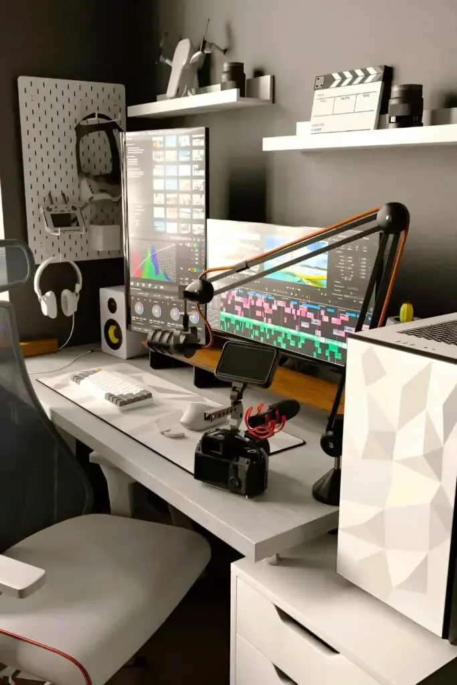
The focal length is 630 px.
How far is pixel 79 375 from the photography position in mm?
1973

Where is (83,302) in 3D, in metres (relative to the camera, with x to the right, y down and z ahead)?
(-0.59, -0.16, 2.54)

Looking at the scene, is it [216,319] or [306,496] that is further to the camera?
[216,319]

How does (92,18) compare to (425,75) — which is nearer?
(425,75)

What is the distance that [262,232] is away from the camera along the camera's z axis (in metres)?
1.78

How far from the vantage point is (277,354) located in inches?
51.1

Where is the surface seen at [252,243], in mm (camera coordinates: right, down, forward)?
(70, -290, 1824)

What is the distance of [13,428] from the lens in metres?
1.55

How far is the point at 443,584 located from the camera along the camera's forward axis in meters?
0.95

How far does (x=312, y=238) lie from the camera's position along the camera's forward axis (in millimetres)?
1170

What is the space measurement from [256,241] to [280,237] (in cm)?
10

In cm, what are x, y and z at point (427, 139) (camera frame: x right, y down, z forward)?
(43, -44, 136)

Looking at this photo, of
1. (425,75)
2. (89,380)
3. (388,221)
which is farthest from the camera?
(89,380)

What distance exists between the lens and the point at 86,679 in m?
1.14

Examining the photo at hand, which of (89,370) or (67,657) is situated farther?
(89,370)

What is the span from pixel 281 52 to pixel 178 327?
2.98 ft

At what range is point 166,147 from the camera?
2004 millimetres

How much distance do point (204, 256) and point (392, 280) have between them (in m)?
0.92

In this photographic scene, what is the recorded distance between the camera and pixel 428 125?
1467 millimetres

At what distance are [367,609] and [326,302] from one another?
794 millimetres

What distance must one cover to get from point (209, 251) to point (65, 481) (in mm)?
817

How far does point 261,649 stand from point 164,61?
73.4 inches

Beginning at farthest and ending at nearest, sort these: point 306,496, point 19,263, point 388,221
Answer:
point 19,263 → point 306,496 → point 388,221
